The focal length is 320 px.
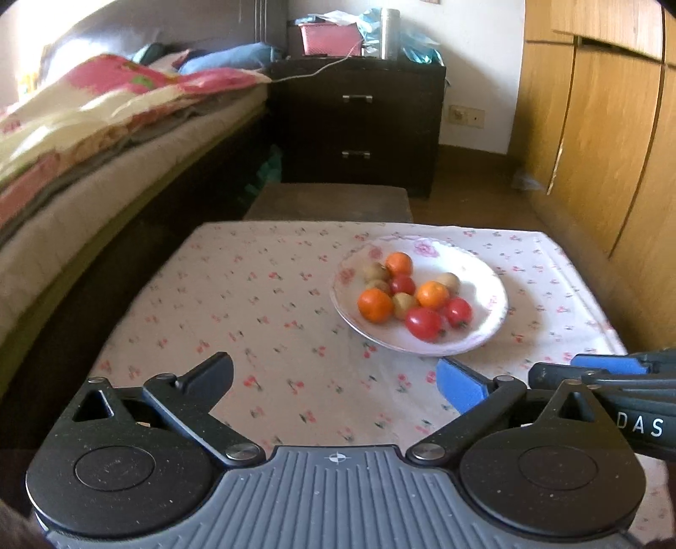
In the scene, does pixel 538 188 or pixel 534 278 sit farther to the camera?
pixel 538 188

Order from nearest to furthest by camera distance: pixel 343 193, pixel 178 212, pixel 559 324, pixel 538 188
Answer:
pixel 559 324 < pixel 178 212 < pixel 343 193 < pixel 538 188

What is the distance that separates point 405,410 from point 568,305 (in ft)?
0.859

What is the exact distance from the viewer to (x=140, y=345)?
280 mm

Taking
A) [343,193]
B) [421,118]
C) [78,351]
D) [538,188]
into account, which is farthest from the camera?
[538,188]

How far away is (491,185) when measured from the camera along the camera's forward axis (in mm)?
1250

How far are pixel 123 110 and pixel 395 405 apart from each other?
1.725 feet

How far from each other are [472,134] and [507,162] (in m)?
0.221

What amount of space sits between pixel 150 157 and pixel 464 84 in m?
1.315

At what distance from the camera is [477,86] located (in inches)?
43.35

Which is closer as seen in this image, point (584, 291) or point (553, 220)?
point (584, 291)

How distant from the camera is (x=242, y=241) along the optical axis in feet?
1.447

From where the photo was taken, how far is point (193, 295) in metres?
0.346

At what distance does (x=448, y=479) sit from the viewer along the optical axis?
0.168ft

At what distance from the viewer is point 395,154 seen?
39.18 inches

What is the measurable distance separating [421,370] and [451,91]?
1.349m

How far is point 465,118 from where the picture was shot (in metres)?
1.212

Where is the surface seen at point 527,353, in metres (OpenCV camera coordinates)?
(0.197, 0.070, 0.277)

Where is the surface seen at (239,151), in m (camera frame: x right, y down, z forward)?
(-0.239, -0.332, 0.712)

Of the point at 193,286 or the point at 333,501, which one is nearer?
the point at 333,501

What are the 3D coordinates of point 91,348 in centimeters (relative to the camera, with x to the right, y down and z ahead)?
(-26.9, 6.9, 26.6)

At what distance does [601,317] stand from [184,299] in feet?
1.713

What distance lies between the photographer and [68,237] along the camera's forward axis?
24.3 cm
